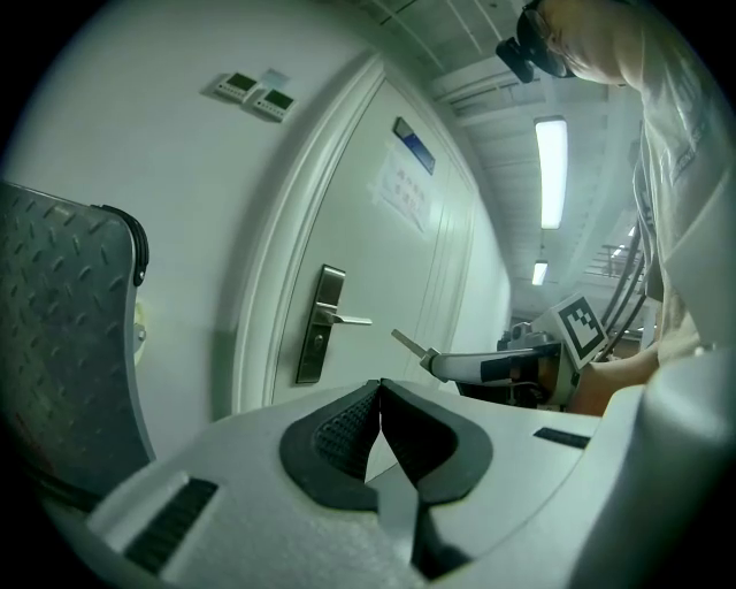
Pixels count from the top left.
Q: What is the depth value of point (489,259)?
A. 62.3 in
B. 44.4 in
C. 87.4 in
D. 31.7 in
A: A.
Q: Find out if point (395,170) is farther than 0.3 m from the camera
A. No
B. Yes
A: B.
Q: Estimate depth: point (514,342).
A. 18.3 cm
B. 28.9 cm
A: A.
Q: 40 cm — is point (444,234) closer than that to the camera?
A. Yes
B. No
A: B.
